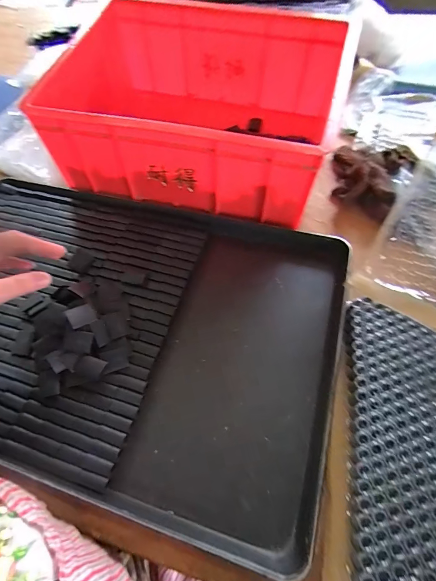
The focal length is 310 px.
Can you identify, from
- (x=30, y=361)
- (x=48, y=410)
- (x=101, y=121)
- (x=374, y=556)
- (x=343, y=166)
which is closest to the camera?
(x=374, y=556)

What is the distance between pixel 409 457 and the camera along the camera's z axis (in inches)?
11.68

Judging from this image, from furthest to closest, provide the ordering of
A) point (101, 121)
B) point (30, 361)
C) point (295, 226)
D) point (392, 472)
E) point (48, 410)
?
point (295, 226), point (101, 121), point (30, 361), point (48, 410), point (392, 472)

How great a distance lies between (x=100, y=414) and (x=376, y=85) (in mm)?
721

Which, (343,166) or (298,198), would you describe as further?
(343,166)

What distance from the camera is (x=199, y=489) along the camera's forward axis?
30.4 cm

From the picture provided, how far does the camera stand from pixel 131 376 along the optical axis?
35.5 cm

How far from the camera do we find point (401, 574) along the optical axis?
0.247m

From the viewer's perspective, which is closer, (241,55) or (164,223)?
(164,223)

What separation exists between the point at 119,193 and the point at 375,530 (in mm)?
539

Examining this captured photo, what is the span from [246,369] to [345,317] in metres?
0.137

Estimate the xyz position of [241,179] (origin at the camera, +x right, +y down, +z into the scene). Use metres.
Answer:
(0.029, -0.145, 0.436)

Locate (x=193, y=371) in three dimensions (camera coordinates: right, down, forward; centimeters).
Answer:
(-3.2, 10.1, 36.8)

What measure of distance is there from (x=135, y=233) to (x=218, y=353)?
23.0 centimetres

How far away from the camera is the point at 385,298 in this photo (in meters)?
0.380

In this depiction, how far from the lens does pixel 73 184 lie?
1.741 ft

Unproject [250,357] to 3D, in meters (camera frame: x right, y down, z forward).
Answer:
(0.038, 0.086, 0.384)

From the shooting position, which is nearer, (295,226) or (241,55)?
(295,226)

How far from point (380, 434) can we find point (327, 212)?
0.340 m

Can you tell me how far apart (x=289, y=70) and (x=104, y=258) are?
462 mm

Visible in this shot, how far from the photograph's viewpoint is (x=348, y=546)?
10.67 inches

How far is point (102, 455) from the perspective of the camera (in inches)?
12.12

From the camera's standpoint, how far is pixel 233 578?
0.270 metres
